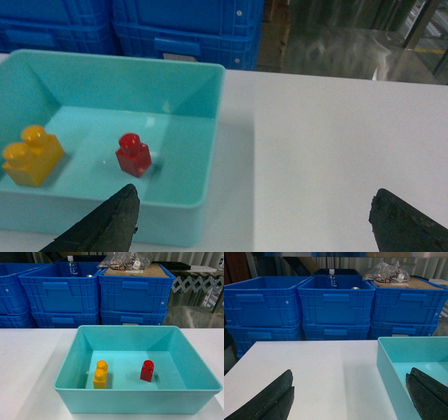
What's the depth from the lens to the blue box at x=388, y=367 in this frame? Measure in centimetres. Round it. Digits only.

35

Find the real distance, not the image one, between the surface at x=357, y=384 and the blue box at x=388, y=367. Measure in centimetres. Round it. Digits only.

11

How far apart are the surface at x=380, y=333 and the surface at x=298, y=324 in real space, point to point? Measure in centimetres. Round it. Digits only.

38

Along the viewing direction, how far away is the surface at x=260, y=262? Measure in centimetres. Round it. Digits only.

95

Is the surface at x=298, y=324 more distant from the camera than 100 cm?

No

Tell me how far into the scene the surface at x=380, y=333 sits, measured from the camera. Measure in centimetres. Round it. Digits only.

69

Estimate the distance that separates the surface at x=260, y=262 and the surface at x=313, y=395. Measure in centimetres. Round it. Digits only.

100

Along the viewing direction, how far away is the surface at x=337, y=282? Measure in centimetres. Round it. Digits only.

87

